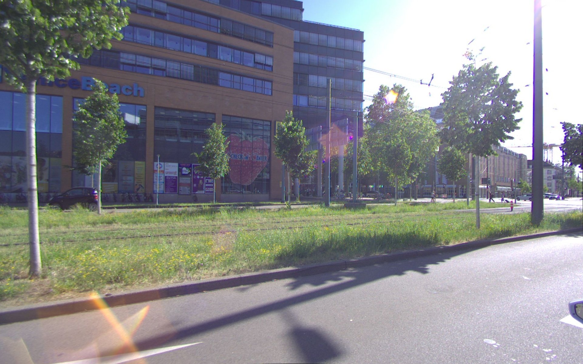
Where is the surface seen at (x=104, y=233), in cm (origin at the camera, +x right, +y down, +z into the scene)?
(-619, 155, 978)

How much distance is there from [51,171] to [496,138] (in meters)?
37.3

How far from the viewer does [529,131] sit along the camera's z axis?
11846 millimetres

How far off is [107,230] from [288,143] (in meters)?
12.0

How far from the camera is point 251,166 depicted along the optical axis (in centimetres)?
3939

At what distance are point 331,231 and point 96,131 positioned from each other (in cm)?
1284

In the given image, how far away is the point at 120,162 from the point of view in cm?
3263

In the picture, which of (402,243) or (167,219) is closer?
(402,243)

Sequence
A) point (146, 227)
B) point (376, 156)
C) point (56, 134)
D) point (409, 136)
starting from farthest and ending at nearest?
point (376, 156), point (409, 136), point (56, 134), point (146, 227)

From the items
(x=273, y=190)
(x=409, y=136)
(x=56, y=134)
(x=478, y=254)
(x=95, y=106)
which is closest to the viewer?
(x=478, y=254)

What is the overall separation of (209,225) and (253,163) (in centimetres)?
2786

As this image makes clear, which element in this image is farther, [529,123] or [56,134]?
[56,134]

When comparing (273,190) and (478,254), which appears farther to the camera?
(273,190)

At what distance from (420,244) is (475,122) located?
16.5 ft

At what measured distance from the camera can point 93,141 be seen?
14.4 meters

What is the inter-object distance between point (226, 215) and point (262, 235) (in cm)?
724

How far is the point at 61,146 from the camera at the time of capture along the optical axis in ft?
99.3

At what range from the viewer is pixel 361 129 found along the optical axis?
193 feet

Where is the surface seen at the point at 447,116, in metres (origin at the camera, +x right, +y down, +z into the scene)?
(5.45, -2.28, 10.57)

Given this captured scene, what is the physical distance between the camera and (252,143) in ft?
129

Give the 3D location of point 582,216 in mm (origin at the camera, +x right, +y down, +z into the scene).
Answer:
(13208, 1432, 13674)

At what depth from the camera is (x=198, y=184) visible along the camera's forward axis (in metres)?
36.1

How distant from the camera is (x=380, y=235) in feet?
23.9
